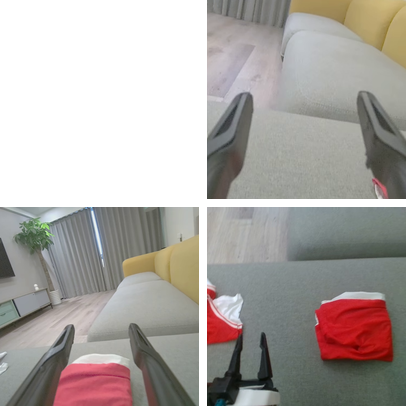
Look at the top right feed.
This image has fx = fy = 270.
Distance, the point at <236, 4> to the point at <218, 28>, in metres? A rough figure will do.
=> 1.02
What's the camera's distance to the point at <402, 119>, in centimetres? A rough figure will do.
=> 70
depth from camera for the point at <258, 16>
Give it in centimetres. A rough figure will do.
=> 362
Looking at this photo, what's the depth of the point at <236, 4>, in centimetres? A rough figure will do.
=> 353
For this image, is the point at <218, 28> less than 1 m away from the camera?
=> No
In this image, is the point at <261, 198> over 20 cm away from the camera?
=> Yes
